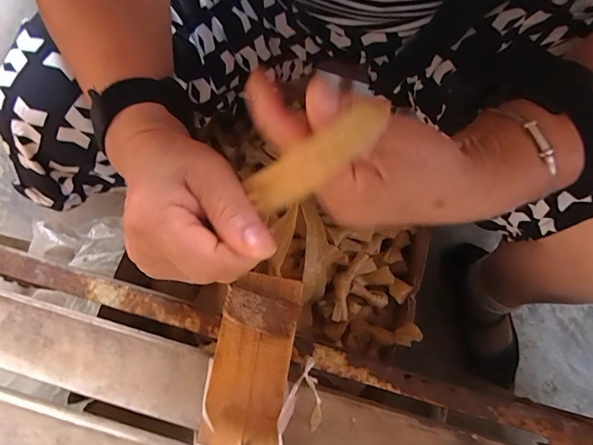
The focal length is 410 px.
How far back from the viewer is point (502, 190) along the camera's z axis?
0.763ft

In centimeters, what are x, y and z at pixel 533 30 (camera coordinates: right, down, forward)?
(19.4, -15.8, 34.0)

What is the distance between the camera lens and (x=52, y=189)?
1.193 ft

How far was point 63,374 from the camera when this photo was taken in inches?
13.50

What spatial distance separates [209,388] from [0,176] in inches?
29.29

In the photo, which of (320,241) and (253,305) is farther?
(320,241)

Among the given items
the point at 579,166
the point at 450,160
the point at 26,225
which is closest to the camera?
the point at 450,160

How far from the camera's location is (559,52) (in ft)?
1.097

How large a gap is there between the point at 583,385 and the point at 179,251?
761mm

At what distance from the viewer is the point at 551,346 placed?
0.706 metres

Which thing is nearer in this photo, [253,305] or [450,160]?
[450,160]

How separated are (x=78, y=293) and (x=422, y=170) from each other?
0.304 m

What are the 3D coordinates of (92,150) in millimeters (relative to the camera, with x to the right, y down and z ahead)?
(-171, -60, 347)

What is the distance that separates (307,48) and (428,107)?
0.142m

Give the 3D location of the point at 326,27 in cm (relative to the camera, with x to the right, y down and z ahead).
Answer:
(3.0, -19.8, 42.2)

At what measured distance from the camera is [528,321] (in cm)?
70.9

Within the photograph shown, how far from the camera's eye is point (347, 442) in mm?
336

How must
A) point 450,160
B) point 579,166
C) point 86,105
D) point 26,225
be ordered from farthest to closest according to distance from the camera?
1. point 26,225
2. point 86,105
3. point 579,166
4. point 450,160

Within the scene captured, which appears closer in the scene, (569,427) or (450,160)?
(450,160)

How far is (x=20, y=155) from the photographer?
337 millimetres

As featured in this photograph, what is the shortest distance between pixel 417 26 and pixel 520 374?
599 mm

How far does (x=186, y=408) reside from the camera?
1.107ft

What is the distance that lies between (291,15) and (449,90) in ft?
0.566
